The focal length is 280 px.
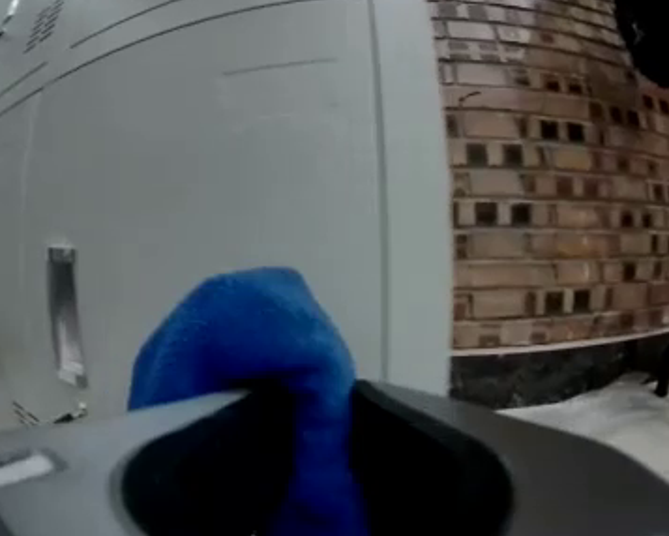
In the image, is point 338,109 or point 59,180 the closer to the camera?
point 338,109

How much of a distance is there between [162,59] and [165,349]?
181mm

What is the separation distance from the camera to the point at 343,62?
12.5 centimetres

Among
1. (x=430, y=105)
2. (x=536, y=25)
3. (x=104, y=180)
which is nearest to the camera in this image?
(x=430, y=105)

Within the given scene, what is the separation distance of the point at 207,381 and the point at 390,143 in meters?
0.13

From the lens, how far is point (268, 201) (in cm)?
13.6

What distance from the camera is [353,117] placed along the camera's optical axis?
0.13m

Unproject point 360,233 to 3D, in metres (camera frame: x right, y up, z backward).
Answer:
(0.012, 0.016, -0.132)

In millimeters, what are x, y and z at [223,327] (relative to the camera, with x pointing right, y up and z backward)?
(-36, -20, -88)

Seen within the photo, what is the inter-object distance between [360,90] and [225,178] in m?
0.08

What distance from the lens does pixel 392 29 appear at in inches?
4.68

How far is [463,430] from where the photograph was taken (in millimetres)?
61

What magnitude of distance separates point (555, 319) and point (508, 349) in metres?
0.12

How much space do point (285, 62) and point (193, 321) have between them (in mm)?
137

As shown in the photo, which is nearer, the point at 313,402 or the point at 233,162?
the point at 313,402

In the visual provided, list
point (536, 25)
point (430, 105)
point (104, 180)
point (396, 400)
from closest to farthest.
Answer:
point (396, 400)
point (430, 105)
point (104, 180)
point (536, 25)

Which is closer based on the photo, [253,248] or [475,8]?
[253,248]

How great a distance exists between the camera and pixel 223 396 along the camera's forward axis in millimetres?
81

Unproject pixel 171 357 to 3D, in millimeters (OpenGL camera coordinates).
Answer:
(-54, -31, -85)

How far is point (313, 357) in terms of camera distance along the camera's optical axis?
9.3 cm

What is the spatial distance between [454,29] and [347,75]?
62.6cm

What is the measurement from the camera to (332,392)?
0.322ft

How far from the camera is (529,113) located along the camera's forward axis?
0.49 meters
